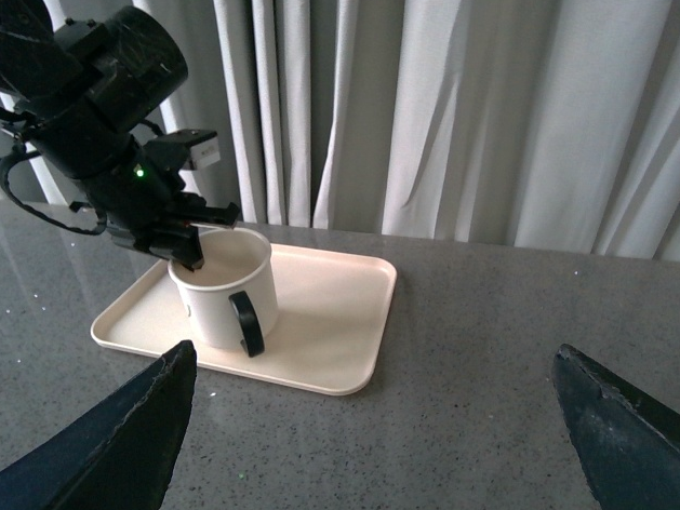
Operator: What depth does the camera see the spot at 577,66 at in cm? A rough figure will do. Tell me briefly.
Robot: The spot at 577,66 appears at a camera distance of 46 centimetres.
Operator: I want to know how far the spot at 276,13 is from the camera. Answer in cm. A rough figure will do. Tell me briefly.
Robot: The distance from the camera to the spot at 276,13 is 51 centimetres.
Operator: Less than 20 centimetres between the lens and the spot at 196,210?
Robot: nope
